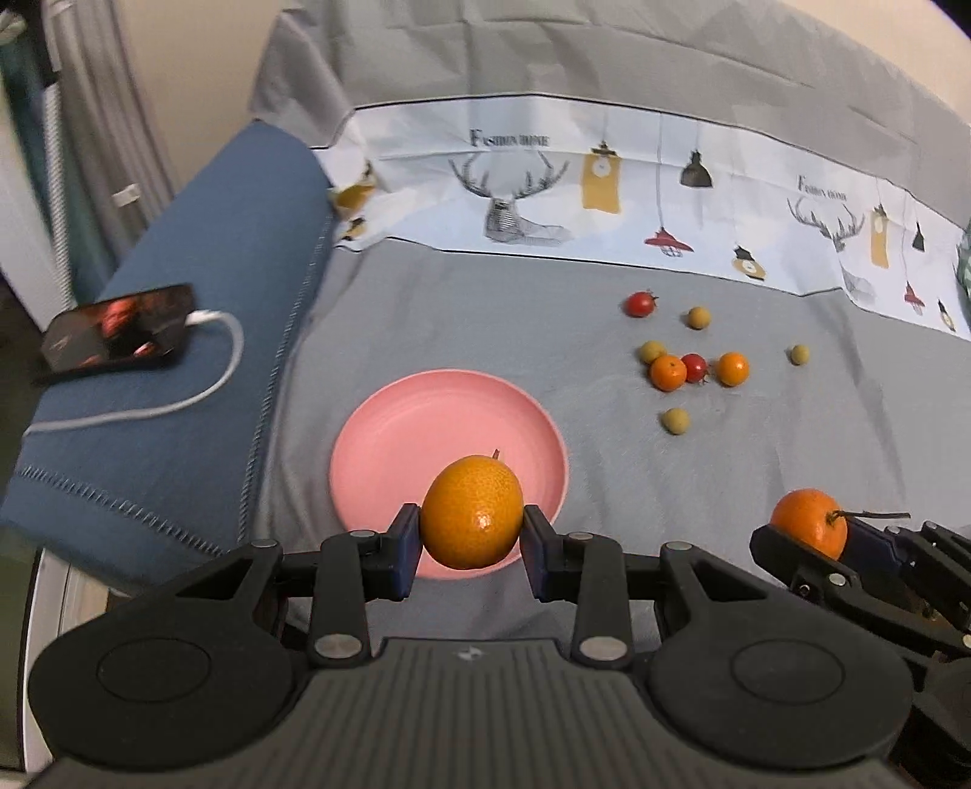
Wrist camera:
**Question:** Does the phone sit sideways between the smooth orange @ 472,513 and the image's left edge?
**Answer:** yes

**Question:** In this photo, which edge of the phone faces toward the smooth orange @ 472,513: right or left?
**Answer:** right

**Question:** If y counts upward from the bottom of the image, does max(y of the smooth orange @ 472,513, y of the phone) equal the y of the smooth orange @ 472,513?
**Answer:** no

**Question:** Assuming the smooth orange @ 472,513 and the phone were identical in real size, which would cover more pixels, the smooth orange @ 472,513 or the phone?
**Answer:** the smooth orange

